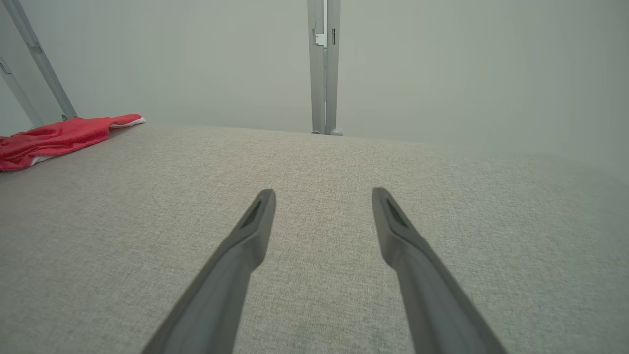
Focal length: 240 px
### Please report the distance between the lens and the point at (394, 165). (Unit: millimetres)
314

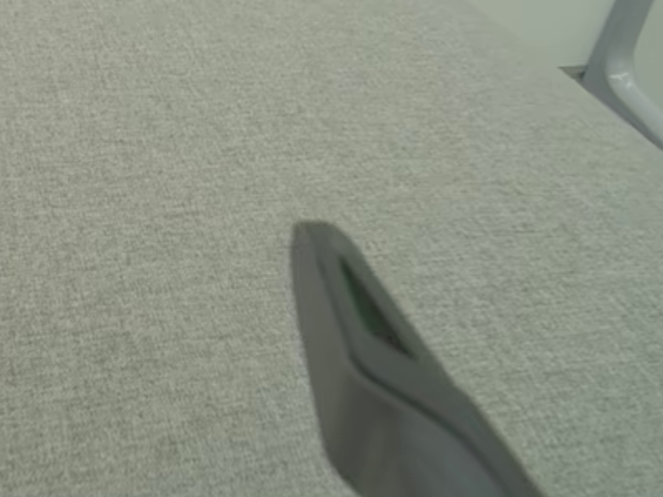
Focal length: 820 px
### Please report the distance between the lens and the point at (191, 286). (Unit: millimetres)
237

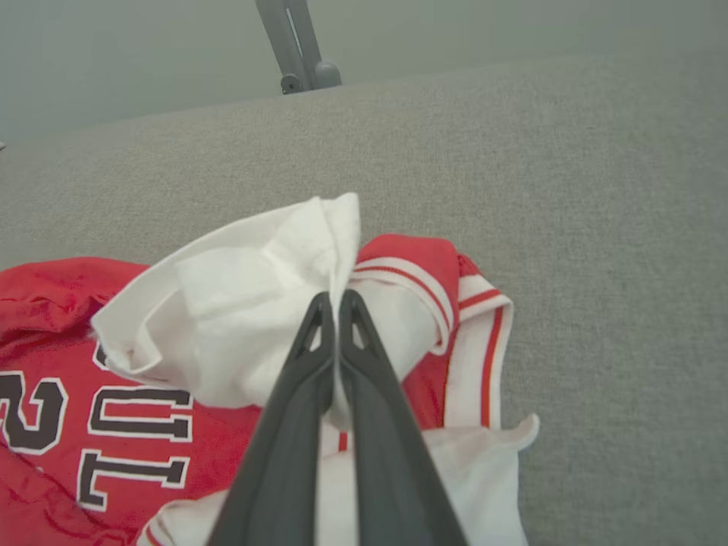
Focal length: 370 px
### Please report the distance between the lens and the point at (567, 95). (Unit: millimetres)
270

